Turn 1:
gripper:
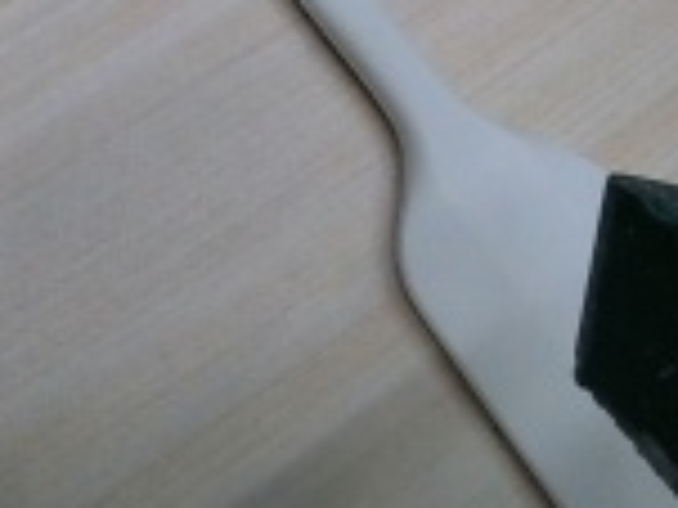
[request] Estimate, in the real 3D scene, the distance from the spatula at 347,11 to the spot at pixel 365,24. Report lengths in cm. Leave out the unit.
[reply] 0.4
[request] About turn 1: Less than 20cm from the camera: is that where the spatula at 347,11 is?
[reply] Yes
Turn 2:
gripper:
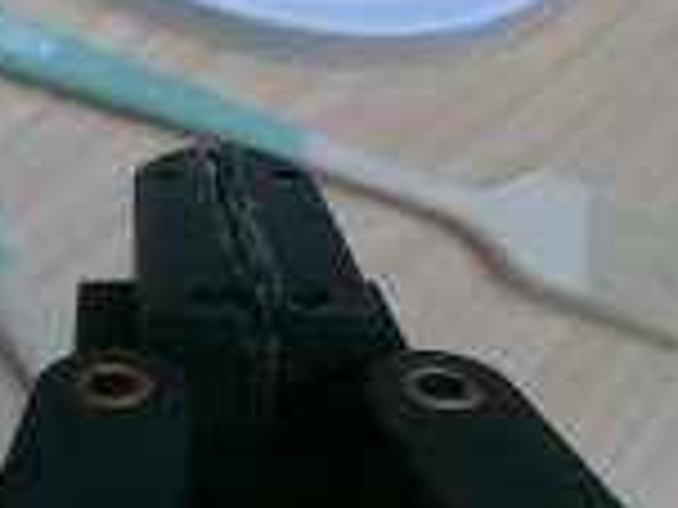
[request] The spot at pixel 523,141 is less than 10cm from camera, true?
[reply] No
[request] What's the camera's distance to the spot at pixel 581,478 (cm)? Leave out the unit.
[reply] 6.7
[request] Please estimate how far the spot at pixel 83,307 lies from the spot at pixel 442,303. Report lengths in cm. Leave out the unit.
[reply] 14.9
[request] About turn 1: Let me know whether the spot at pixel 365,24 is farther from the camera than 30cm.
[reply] No
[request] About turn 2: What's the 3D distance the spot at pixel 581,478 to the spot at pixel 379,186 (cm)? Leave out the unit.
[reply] 16.8
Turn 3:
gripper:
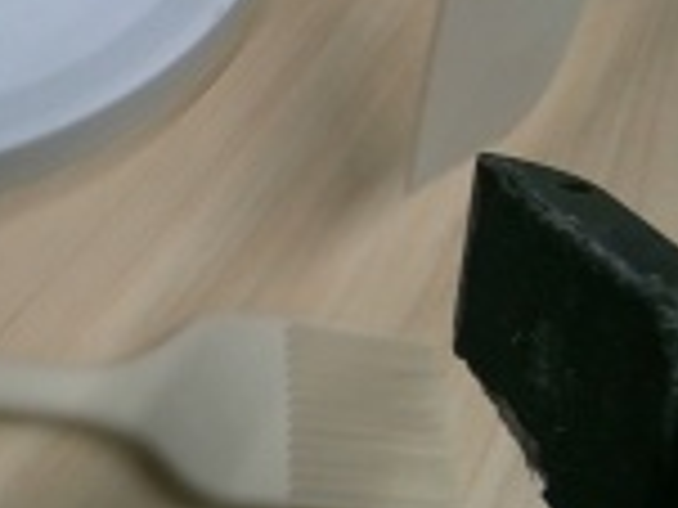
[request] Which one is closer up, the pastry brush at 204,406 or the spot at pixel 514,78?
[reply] pastry brush at 204,406
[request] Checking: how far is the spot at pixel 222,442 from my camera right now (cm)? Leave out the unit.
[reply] 15.7
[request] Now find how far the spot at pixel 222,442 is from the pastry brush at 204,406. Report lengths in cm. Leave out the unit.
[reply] 0.6
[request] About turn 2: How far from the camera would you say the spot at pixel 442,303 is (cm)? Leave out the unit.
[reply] 22.9
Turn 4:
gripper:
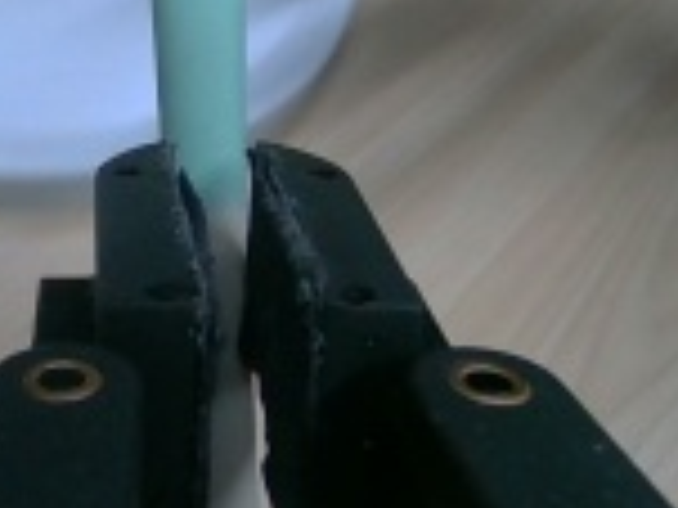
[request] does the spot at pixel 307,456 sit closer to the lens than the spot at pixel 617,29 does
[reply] Yes
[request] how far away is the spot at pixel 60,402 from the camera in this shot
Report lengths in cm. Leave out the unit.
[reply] 6.8
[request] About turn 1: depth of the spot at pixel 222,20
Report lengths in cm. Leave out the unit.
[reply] 15.9
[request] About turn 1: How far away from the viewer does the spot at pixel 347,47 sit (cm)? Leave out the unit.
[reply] 15.9
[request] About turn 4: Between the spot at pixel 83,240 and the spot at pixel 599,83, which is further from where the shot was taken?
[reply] spot at pixel 599,83
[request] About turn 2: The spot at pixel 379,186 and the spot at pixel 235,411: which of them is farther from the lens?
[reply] spot at pixel 379,186
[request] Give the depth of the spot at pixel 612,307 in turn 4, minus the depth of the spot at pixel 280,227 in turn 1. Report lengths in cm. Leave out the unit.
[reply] 11.1
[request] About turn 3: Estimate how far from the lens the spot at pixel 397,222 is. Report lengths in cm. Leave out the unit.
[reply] 19.5
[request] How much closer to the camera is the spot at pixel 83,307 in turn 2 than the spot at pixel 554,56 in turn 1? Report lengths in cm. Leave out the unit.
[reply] 8.3
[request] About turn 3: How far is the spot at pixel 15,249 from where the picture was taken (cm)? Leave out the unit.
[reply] 16.8
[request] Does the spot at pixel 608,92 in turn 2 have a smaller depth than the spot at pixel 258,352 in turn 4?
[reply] No
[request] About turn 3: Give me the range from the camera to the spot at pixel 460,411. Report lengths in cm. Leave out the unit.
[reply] 18.1
